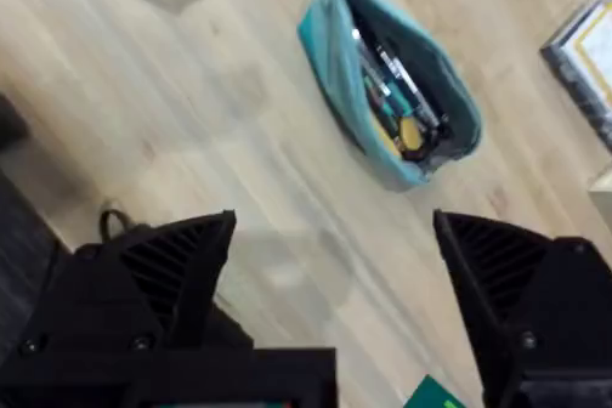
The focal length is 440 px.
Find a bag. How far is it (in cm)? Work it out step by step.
Position in the image: (338, 57)
Edges: (333, 111), (433, 42)
Apparent span = √((433 - 333)² + (111 - 42)²) = 121 px
Real span ≈ 12.2 cm
Distance from the camera = focal length × real span / apparent span = 440 × 12.2 / 121 = 44.4 cm
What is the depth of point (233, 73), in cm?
46.6
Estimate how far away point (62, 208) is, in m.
0.418
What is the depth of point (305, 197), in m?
0.492
